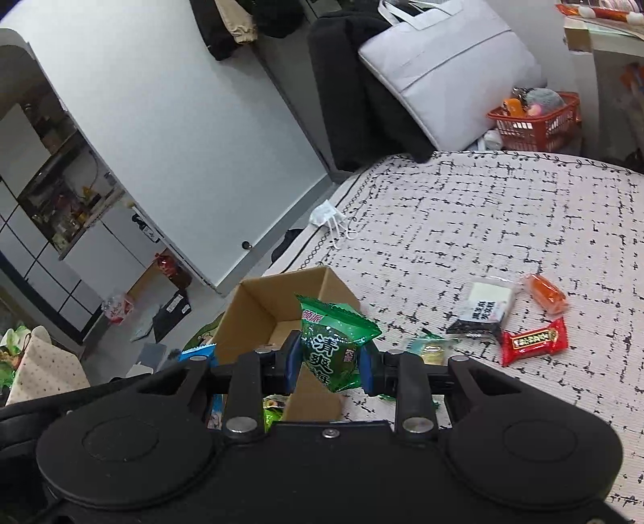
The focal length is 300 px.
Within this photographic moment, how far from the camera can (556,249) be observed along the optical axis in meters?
0.284

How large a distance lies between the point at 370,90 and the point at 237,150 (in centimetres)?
102.4

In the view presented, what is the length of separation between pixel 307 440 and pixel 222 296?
5.037 ft

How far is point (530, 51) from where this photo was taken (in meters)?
0.482

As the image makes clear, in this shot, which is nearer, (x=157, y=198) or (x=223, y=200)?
(x=157, y=198)

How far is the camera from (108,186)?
213.0 cm

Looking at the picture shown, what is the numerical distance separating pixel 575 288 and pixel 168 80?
5.050ft

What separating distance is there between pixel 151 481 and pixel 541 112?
659 millimetres

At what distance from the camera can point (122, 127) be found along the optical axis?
38.15 inches

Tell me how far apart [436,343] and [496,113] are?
0.451 meters

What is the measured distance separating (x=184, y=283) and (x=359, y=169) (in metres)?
1.510

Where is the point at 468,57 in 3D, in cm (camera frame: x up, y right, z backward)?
(41.6, 27.6, -44.6)

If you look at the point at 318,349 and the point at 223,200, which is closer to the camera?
the point at 318,349

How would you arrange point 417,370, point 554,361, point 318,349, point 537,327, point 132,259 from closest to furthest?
point 417,370, point 318,349, point 554,361, point 537,327, point 132,259

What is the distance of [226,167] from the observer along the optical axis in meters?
1.337

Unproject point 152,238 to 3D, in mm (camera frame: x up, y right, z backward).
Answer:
(151, -1008, -1488)

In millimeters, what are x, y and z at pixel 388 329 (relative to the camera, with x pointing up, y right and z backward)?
(-76, 70, -352)

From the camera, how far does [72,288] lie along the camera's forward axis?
6.837 feet

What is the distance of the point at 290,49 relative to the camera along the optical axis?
1108 millimetres

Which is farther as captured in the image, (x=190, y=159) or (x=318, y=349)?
(x=190, y=159)

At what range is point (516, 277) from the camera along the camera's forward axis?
0.978 ft

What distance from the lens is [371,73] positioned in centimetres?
49.5

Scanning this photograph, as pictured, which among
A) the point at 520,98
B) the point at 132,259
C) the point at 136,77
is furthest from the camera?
the point at 132,259
